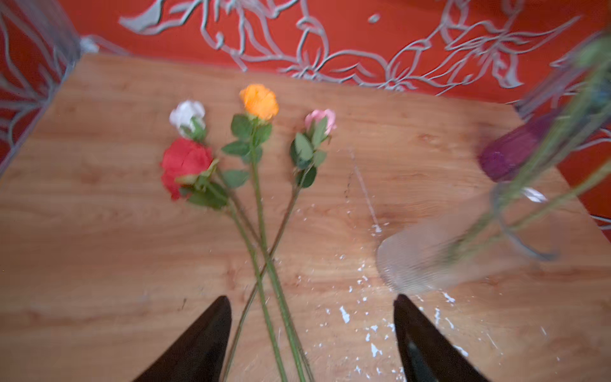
Operator: Less than 30 centimetres between the lens and point (418, 165)? Answer yes or no.
Robot: No.
Operator: Checking: how far is the white bud at (187, 114) from the red bloom at (185, 166)? Use centimetres. A rough figure will do. Say it as you would aloud.
Robot: Ten centimetres.
Operator: What's the camera depth reading for point (451, 332)? Use centimetres. A rough figure will do. Say it as you would aloud.
Robot: Thirty-two centimetres.
Operator: Depth to the red bloom at (185, 166), please. Use centimetres. A rough figure will do. Say it as you would aloud.
Robot: Thirty-one centimetres.
